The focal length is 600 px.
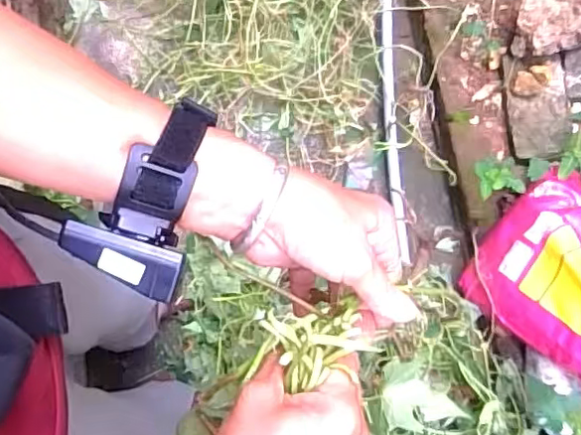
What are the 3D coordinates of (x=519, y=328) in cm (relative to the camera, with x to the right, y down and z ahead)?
(41.5, 20.1, 109.8)

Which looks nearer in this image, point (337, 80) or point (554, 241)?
point (554, 241)

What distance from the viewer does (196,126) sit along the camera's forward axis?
317mm

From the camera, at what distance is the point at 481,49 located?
1266 mm

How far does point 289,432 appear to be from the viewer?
317 millimetres

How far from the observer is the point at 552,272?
3.437 ft

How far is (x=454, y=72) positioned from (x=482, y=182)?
322 millimetres

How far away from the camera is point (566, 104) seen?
47.39 inches

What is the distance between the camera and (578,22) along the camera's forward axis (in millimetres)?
1161

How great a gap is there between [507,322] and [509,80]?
491 millimetres

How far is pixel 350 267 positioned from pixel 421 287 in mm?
915

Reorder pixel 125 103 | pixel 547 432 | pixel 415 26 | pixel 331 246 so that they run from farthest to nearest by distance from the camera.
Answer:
pixel 415 26
pixel 547 432
pixel 331 246
pixel 125 103

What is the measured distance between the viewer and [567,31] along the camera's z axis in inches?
45.81

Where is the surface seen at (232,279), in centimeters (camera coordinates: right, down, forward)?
(-11.1, 11.9, 115.4)

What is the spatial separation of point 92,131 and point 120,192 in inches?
1.43

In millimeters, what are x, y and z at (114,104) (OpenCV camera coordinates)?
(-89, -57, 299)

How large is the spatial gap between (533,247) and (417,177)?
0.970 ft

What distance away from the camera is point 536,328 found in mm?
1065

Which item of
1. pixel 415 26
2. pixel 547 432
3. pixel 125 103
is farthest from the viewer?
pixel 415 26

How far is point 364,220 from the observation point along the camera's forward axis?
0.351 m

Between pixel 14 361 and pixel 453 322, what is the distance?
3.393 ft

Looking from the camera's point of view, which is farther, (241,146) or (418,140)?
(418,140)
